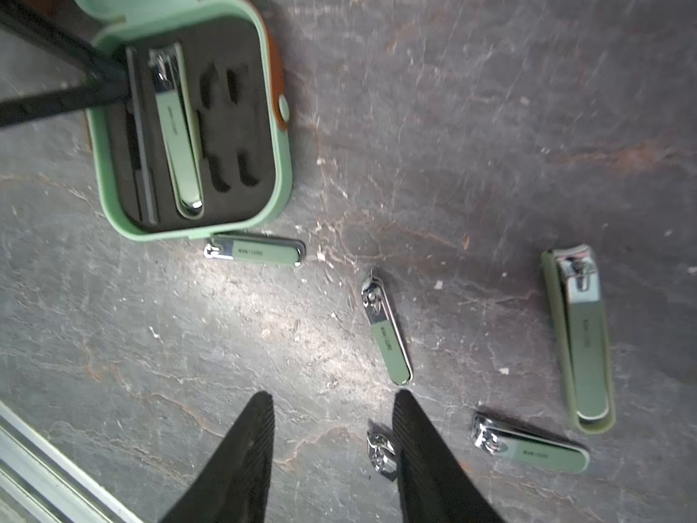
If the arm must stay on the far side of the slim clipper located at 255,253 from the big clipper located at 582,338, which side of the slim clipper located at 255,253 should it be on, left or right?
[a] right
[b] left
b
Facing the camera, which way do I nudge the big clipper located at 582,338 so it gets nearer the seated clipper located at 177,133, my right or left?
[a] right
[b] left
a
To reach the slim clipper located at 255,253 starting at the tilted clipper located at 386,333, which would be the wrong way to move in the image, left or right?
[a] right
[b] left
a
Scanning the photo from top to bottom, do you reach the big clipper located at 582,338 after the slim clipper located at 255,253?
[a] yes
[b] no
a
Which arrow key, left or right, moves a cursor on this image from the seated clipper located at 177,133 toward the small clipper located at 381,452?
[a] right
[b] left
a
